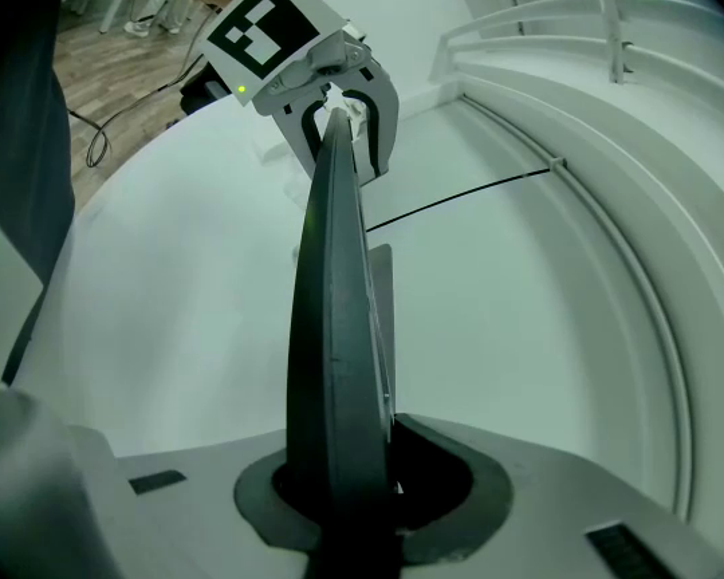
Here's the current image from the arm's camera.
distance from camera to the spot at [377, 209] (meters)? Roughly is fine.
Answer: The range from the camera to the spot at [377, 209] is 1.09 m.
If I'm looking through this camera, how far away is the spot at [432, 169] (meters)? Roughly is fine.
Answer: The camera sees the spot at [432, 169] at a depth of 1.05 m.
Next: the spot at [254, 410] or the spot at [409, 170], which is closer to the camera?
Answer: Measured from the camera, the closer of the spot at [254, 410] and the spot at [409, 170] is the spot at [254, 410].
